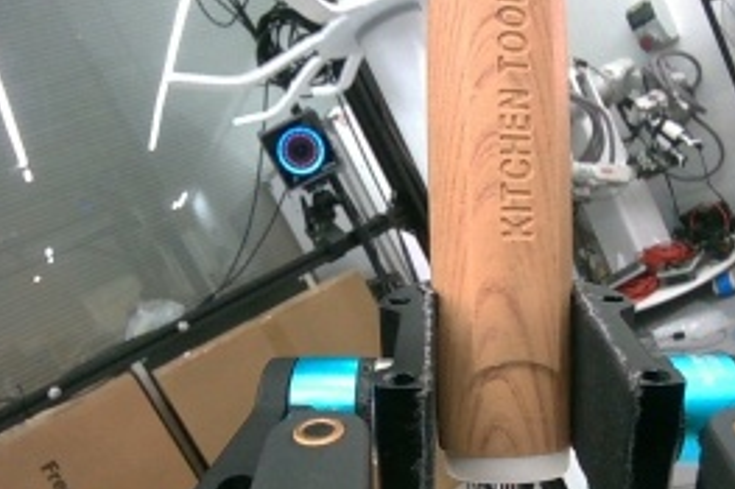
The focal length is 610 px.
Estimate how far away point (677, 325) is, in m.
2.544
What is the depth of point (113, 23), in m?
2.558
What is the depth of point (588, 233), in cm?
305.5
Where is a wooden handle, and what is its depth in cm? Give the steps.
Pixel: (498, 121)
Edges: (433, 231), (570, 228)
Size in pixels = sqrt((570 - 433)^2 + (231 - 228)^2) = 137 px
True size: about 2.3 cm
Distance = focal length * true size / size in pixels = 610 * 2.3 / 137 = 10.2 cm
